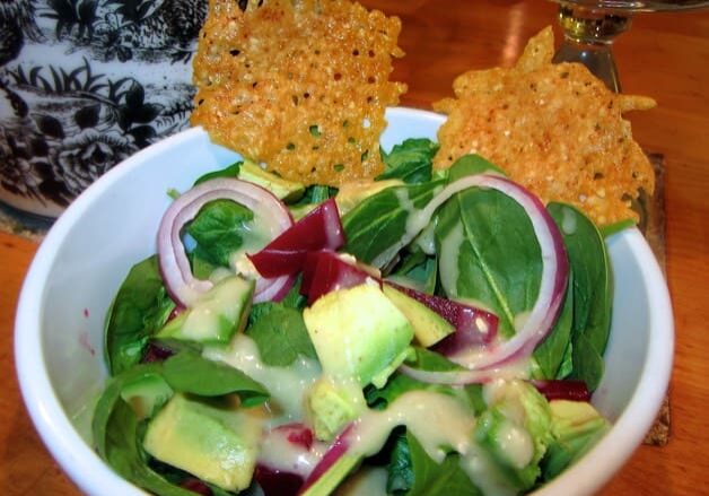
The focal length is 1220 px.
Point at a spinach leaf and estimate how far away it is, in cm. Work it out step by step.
Position in the image: (586, 292)
Edge pixels: (575, 208), (595, 386)
Span in pixels = sqrt((595 - 575)**2 + (386 - 208)**2) = 179 px
Real span ~ 5.4 cm
Depth = focal length * real span / span in pixels = 1220 * 5.4 / 179 = 36.8 cm
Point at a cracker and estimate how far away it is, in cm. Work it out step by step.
Position in the image: (551, 131)
Edge pixels: (454, 86), (653, 181)
Span in pixels = sqrt((653 - 454)**2 + (181 - 86)**2) = 221 px
Real span ~ 7.2 cm
Depth = focal length * real span / span in pixels = 1220 * 7.2 / 221 = 39.7 cm
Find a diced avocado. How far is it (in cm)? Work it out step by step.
Position in the image: (207, 440)
Edge pixels: (148, 424), (257, 453)
Span in pixels = sqrt((257 - 148)**2 + (453 - 424)**2) = 113 px
Real span ~ 3.0 cm
Depth = focal length * real span / span in pixels = 1220 * 3.0 / 113 = 32.4 cm
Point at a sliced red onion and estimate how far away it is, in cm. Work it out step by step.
Position in the image: (548, 278)
Edge pixels: (511, 181), (516, 359)
Span in pixels = sqrt((516 - 511)**2 + (359 - 181)**2) = 178 px
Real span ~ 5.3 cm
Depth = focal length * real span / span in pixels = 1220 * 5.3 / 178 = 36.3 cm
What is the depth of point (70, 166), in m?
0.476
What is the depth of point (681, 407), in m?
0.426
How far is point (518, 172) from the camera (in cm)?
39.1
